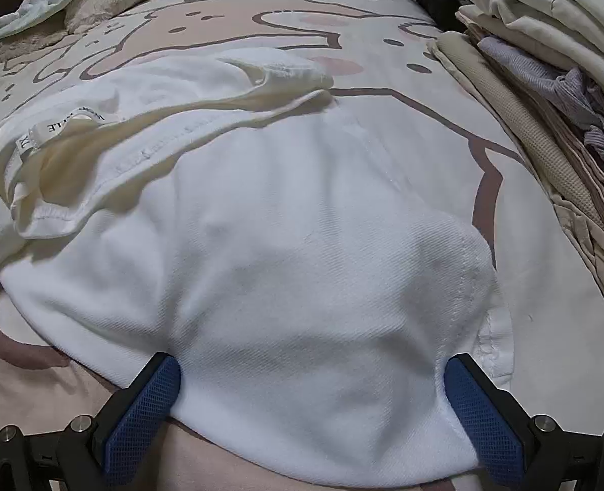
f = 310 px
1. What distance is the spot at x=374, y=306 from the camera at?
8.1 centimetres.
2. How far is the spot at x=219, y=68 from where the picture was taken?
15.8 centimetres.
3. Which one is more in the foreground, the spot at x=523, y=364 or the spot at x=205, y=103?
The spot at x=523, y=364.
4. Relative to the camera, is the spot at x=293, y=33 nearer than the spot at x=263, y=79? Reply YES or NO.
NO.
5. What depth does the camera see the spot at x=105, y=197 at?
10.9 centimetres.
